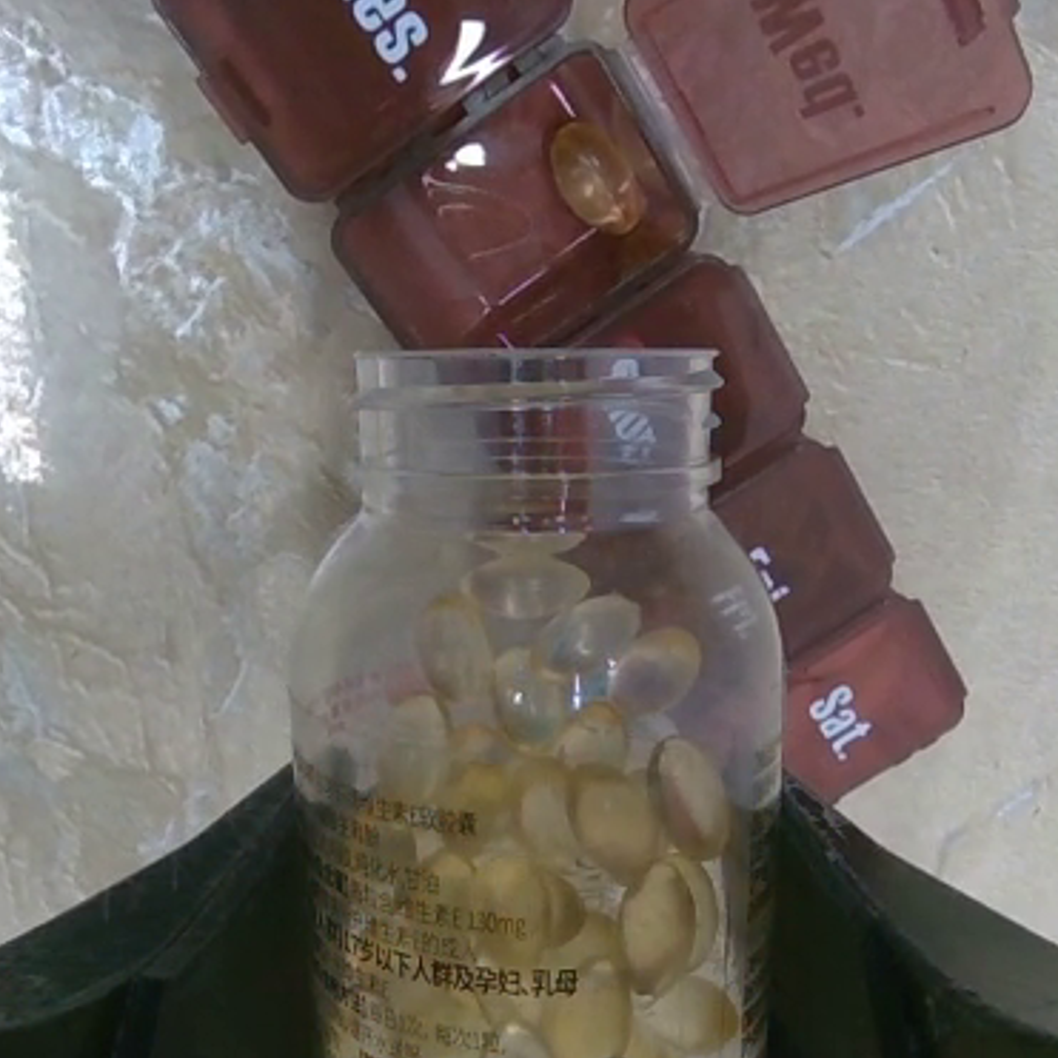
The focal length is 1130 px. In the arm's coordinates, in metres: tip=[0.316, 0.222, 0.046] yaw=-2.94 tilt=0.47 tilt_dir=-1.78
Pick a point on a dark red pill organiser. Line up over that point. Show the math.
Dark red pill organiser: pixel (509, 169)
Spot straight below the gripper: (542, 779)
Offset right in the picture ~ -0.001 m
Offset up in the picture ~ 0.075 m
Picture right, in the arm's axes = (cos(yaw), sin(yaw)) = (cos(-2.94), sin(-2.94)) = (-0.980, -0.200)
Picture up, in the arm's axes = (-sin(yaw), cos(yaw)) = (0.200, -0.980)
Move = offset right * picture right + offset up * picture up = -0.001 * (-0.980, -0.200) + 0.075 * (0.200, -0.980) = (0.016, -0.073) m
Target = tip + move = (0.316, 0.222) + (0.016, -0.073) = (0.332, 0.149) m
Distance to move = sqrt(0.016**2 + (-0.073)**2) = 0.075 m
Lined up before moving (within 0.02 m)? 0.075 >= 0.02, so no
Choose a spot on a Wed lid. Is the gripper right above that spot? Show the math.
Wed lid: pixel (811, 64)
Spot straight below the gripper: (542, 779)
Offset right in the picture ~ 0.028 m
Offset up in the picture ~ 0.085 m
Picture right, in the arm's axes = (cos(yaw), sin(yaw)) = (cos(-2.94), sin(-2.94)) = (-0.980, -0.200)
Picture up, in the arm's axes = (-sin(yaw), cos(yaw)) = (0.200, -0.980)
Move = offset right * picture right + offset up * picture up = 0.028 * (-0.980, -0.200) + 0.085 * (0.200, -0.980) = (-0.010, -0.089) m
Target = tip + move = (0.316, 0.222) + (-0.010, -0.089) = (0.306, 0.133) m
Distance to move = sqrt((-0.010)**2 + (-0.089)**2) = 0.090 m
Lined up (within 0.02 m)? 0.090 >= 0.02, so no
